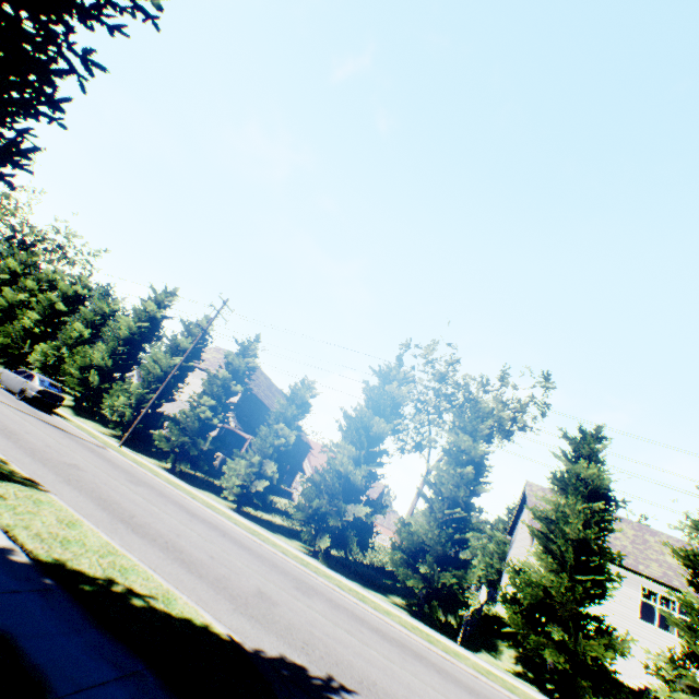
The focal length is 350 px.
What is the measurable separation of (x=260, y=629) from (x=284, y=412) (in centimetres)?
1602

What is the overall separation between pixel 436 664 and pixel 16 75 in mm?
15482

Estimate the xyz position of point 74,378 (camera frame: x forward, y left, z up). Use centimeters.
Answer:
(2662, 2093, -220)

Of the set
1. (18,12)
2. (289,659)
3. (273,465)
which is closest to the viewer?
(18,12)

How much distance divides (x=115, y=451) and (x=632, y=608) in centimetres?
3205

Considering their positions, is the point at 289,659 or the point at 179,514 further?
the point at 179,514

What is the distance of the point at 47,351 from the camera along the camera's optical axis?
29000 mm

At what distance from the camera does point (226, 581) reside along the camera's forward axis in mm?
8219

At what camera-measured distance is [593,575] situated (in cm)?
1547

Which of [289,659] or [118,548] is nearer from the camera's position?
[289,659]

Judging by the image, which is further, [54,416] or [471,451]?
[54,416]

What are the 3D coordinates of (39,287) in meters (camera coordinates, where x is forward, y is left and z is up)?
(36.16, 32.03, 6.38)

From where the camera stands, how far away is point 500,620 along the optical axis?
19.9m

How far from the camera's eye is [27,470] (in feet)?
29.1

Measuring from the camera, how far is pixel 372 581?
19.5m

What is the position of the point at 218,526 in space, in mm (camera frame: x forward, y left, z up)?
(13766, 5141, -6990)

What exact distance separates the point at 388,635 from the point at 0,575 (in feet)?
34.4

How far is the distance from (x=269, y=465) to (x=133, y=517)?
1126 cm

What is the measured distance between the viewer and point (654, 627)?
21.1 metres

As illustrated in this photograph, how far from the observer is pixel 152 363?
25.4 meters

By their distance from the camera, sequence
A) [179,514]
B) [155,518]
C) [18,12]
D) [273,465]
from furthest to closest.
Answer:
[273,465] > [179,514] > [155,518] > [18,12]

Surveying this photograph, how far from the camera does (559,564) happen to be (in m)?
15.8

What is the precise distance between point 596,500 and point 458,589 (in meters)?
7.85
